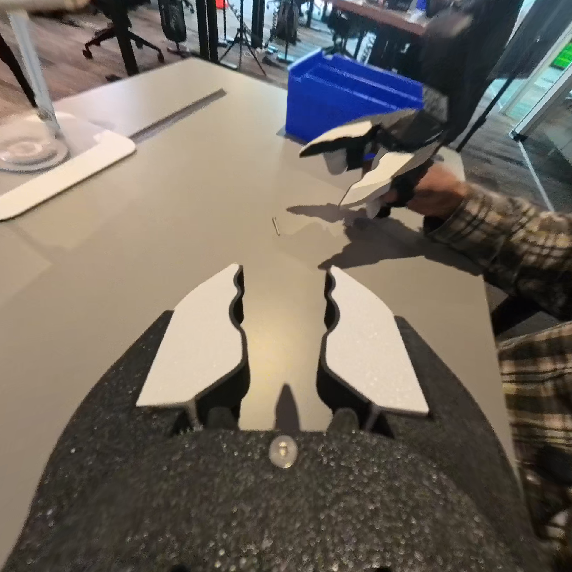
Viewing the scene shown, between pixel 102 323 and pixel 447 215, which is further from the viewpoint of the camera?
pixel 447 215

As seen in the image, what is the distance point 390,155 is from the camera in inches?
10.25

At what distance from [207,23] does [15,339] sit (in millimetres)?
3646

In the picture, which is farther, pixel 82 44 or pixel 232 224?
pixel 82 44

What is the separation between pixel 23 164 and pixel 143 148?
0.484 ft

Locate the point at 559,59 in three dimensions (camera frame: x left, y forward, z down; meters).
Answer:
(-3.688, 3.234, -3.057)

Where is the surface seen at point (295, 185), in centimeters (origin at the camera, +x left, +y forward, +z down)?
(-1.6, 40.1, -16.8)

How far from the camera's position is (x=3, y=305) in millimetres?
218

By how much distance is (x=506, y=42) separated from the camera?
1.120 metres

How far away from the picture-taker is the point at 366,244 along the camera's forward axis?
349 mm

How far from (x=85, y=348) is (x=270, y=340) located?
16.3 centimetres

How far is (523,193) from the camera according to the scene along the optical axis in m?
2.216

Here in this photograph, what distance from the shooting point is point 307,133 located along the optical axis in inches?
19.22

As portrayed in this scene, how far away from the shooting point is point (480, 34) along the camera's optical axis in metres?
0.200

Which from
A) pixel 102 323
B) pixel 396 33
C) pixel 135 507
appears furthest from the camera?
pixel 396 33

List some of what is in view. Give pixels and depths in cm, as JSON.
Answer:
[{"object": "plaid sleeve", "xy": [501, 247], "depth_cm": 33.8}, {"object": "thin metal screw", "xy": [276, 226], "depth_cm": 33.8}, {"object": "grey table", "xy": [154, 241], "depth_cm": 28.6}, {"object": "blue bin", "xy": [349, 99], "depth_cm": 41.3}]

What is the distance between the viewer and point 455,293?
325 millimetres

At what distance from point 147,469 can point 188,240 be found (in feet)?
0.926
